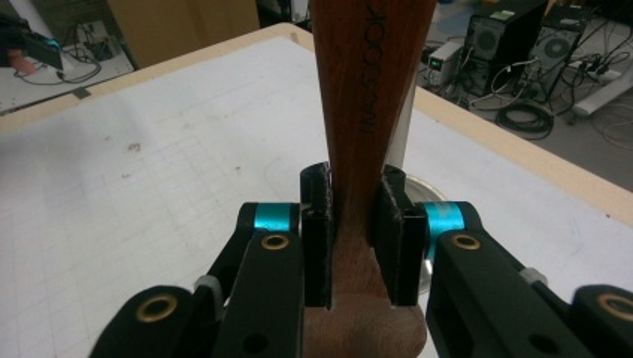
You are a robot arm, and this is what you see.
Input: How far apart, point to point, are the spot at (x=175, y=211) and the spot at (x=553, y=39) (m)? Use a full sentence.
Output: The distance separating the spot at (x=175, y=211) and the spot at (x=553, y=39) is roughly 1.64 m.
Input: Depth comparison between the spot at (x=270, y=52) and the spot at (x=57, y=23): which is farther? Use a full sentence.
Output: Measured from the camera, the farther of the spot at (x=270, y=52) and the spot at (x=57, y=23) is the spot at (x=57, y=23).
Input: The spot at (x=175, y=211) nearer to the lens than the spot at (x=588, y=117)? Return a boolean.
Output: true
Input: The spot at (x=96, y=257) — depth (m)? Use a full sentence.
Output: The distance from the camera to the spot at (x=96, y=257) comes out to 0.31 m.
